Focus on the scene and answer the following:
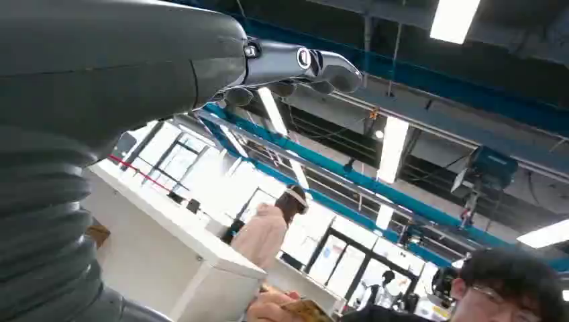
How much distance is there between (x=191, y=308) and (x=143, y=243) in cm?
30.6

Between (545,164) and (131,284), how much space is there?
2.562 meters

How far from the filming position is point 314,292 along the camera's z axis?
101.54 inches

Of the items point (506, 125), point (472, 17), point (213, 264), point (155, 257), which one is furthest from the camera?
point (506, 125)

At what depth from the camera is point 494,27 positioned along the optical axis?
1.734m

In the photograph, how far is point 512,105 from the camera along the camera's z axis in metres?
1.948

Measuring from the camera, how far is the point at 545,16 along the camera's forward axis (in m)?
1.583

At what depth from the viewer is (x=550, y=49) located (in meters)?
1.589

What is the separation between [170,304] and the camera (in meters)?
0.556

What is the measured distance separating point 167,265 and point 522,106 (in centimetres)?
235.0

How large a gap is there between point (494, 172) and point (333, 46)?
156.7cm

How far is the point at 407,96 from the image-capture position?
114.83 inches

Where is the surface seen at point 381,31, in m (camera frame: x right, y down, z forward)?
(0.768, -1.087, 2.374)

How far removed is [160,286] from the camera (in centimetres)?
57.5

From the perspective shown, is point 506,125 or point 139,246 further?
point 506,125

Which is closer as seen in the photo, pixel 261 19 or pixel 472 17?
pixel 472 17

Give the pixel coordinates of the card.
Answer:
(306, 310)

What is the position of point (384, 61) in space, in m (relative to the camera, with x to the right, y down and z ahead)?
(0.773, -0.817, 2.311)
